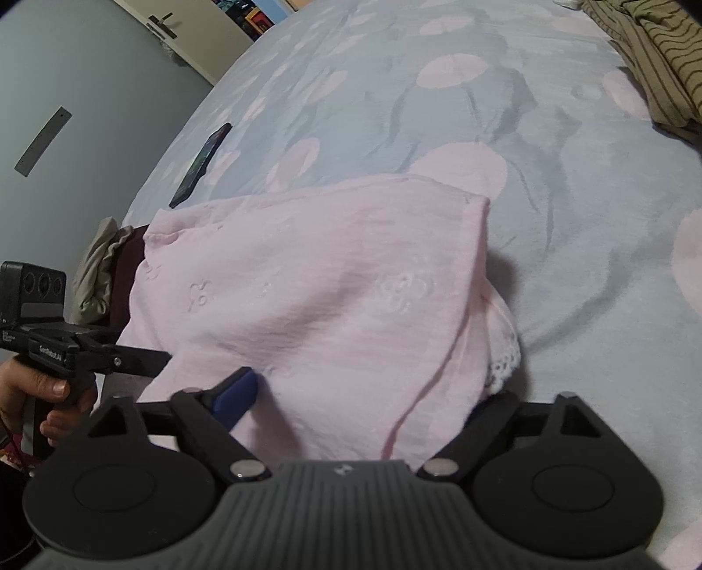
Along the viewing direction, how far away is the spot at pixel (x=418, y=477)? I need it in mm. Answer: Roughly 60 millimeters.
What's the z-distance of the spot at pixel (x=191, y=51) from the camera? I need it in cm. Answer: I'd say 145.4 centimeters.
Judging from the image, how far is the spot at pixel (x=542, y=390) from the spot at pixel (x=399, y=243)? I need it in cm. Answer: The distance is about 8.9 centimeters.
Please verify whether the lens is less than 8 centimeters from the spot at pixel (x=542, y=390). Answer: nope
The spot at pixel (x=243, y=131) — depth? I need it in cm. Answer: About 44.7 centimeters from the camera.
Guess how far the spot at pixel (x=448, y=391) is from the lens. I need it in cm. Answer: Roughly 8.8 centimeters from the viewpoint.
